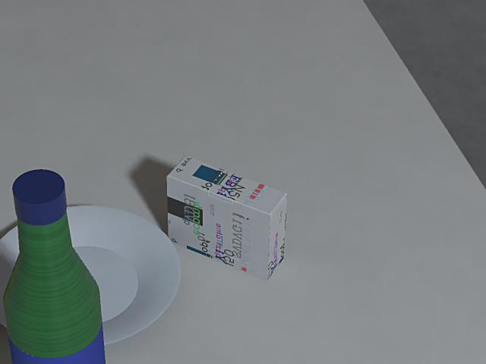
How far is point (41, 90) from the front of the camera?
3.887ft

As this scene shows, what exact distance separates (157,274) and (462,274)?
0.785ft

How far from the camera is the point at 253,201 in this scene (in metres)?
0.974

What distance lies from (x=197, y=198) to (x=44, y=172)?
252 mm

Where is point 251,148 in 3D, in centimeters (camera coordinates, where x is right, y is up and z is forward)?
(0.8, 2.9, 113.0)

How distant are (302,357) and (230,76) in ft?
1.131

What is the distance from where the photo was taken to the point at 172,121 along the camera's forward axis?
3.789 ft

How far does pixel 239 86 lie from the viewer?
3.919ft

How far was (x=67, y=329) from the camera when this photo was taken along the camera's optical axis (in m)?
0.787

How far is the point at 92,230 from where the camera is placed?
3.396ft

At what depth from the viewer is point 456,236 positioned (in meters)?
1.052

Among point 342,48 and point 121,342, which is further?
point 342,48

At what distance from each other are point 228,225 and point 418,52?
1.395 metres

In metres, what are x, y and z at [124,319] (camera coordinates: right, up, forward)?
(-0.088, -0.103, 0.965)

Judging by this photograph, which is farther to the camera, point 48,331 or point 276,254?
point 276,254

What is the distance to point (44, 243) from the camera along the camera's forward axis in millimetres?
755

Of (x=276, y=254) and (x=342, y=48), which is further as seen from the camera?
(x=342, y=48)
